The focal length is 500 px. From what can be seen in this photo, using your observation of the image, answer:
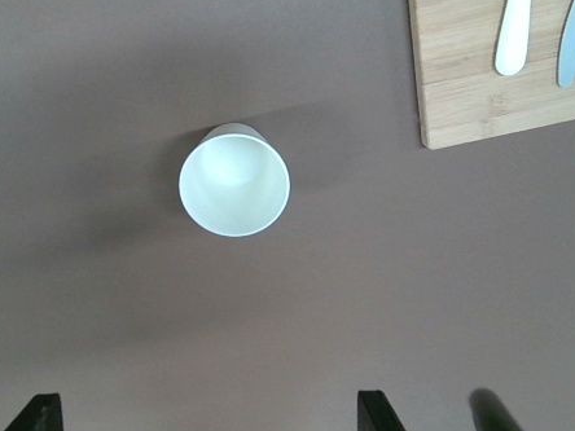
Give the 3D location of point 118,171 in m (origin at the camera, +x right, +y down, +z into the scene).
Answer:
(-0.144, -0.037, 0.415)

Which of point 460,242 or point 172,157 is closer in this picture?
point 172,157

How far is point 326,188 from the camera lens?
0.442m

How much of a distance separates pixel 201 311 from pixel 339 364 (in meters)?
0.153

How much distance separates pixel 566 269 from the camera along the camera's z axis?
1.638ft

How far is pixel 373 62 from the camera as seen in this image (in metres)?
0.406

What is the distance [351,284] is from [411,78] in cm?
19.2

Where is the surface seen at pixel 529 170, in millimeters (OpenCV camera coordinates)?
(210, -39, 456)

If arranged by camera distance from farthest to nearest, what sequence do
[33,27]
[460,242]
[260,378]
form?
1. [260,378]
2. [460,242]
3. [33,27]

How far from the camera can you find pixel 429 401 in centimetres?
54.5

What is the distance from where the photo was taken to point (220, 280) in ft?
1.522

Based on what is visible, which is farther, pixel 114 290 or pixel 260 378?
pixel 260 378

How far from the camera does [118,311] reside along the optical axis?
46.4 cm

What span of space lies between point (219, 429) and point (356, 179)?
12.03 inches

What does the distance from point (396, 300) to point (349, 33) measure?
0.251 m

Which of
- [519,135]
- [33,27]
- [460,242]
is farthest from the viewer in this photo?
[460,242]

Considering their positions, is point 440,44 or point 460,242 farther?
point 460,242

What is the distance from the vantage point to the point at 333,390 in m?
0.526

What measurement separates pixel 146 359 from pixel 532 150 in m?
0.405

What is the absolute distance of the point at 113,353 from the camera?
48.2 centimetres

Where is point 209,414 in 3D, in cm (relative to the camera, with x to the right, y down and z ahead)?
(-8.3, 21.1, 52.3)

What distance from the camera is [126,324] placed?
47.1 cm

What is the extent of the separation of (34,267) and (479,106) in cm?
40.7
